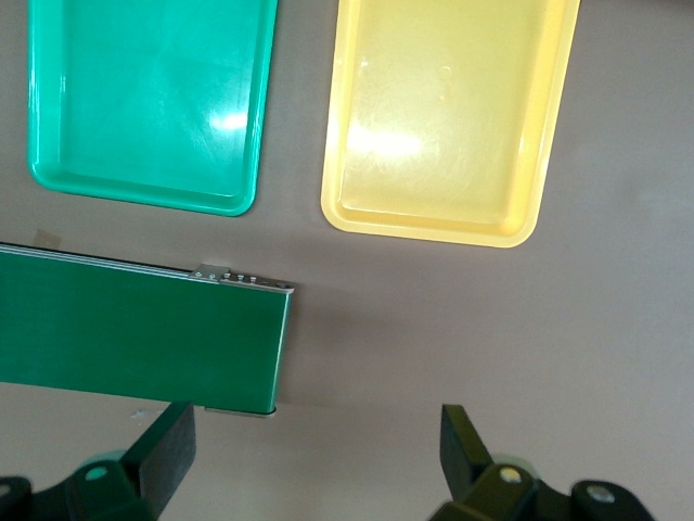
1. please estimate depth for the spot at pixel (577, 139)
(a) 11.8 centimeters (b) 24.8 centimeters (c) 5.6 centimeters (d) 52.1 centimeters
(d) 52.1 centimeters
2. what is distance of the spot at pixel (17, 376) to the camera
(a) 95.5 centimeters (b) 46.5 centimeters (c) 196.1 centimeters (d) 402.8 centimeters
(b) 46.5 centimeters
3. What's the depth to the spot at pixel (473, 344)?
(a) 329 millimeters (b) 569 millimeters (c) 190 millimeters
(b) 569 millimeters
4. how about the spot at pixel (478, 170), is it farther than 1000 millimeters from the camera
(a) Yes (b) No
(b) No
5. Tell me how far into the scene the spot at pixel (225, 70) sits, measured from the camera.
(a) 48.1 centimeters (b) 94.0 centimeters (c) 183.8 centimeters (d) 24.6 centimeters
(a) 48.1 centimeters
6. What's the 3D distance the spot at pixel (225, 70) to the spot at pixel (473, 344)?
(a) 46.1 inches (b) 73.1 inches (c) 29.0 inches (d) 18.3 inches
(d) 18.3 inches
